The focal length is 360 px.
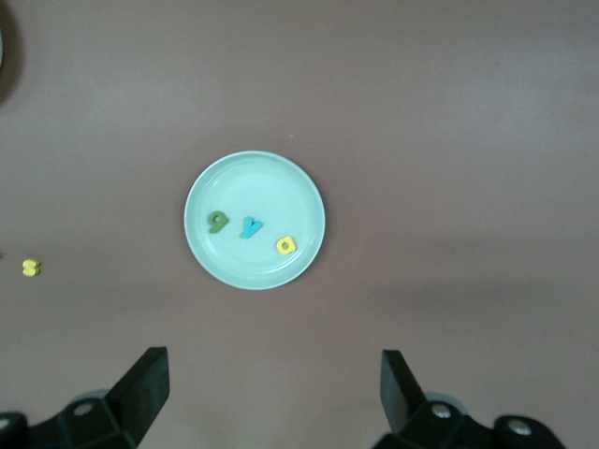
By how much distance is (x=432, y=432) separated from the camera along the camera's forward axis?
9.5 cm

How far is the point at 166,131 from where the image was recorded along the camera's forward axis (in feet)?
1.680

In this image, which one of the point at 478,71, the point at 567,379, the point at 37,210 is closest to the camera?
the point at 478,71

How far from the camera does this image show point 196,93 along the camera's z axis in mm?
501

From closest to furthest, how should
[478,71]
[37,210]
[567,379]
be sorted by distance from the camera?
1. [478,71]
2. [37,210]
3. [567,379]

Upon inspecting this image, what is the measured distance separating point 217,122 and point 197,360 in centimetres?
37.4

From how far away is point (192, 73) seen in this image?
496 millimetres

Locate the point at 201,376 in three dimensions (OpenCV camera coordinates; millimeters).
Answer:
(-163, 245, 586)

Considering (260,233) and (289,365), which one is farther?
(289,365)

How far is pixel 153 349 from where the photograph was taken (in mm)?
147

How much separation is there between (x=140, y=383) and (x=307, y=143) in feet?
1.406

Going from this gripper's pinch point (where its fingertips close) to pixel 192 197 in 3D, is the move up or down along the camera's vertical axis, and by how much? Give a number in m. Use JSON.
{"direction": "up", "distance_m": 0.099}

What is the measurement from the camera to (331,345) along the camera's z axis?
1.871 ft

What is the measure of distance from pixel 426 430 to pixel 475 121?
49.9 centimetres

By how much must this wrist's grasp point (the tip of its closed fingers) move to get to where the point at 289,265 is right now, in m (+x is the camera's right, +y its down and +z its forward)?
(-0.007, -0.002, 0.372)

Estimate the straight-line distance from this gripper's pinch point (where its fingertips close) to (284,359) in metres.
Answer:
0.441

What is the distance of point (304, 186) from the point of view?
50.7 cm

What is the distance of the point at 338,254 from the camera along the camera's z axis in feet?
1.777

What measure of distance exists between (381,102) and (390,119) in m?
0.026

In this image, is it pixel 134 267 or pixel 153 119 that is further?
pixel 134 267

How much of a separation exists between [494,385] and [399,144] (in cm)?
41.7

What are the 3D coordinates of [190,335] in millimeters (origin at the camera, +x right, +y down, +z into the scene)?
(-177, 174, 572)

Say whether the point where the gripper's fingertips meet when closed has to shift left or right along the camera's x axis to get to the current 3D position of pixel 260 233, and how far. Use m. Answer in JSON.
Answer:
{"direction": "left", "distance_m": 0.050}

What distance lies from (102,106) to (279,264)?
33.7 centimetres

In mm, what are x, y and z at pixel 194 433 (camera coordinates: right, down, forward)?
(-182, 352, 608)

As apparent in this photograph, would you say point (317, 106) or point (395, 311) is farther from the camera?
point (395, 311)

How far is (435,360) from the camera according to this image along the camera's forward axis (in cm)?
57.2
